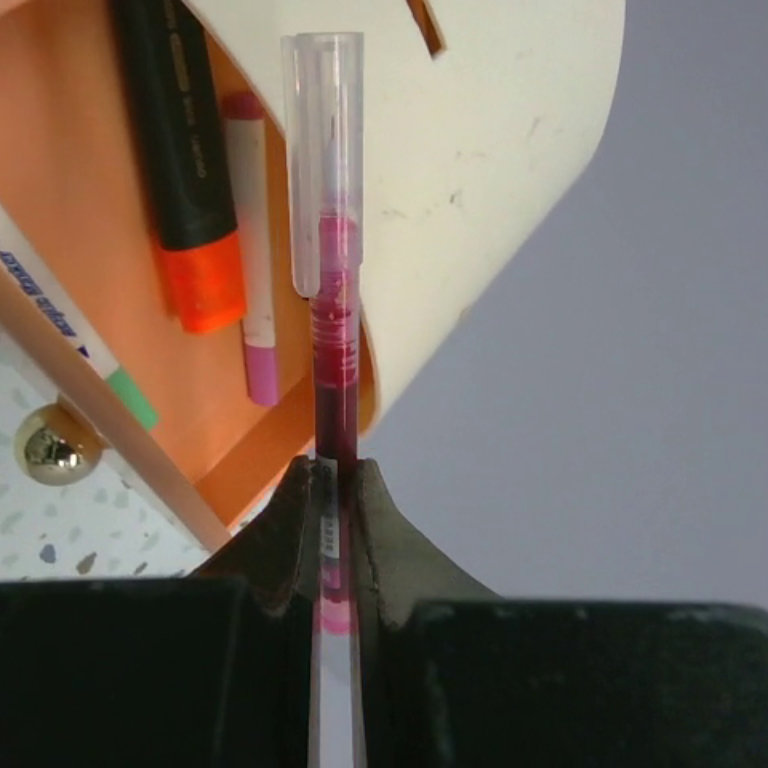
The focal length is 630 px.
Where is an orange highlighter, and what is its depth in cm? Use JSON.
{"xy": [162, 47], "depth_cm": 16.4}
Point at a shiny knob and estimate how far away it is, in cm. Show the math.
Location: (60, 452)
Endpoints: (22, 424), (87, 474)
Size in the image = √((87 − 22)² + (474 − 424)²) = 82 px
Actual size ≈ 2.2 cm
Depth = focal length × actual size ÷ size in the image = 630 × 2.2 ÷ 82 = 16.9 cm
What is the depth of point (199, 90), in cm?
17.6
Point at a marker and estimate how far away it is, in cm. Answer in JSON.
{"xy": [244, 112], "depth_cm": 19.3}
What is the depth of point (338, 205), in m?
0.120
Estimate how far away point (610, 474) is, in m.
0.448
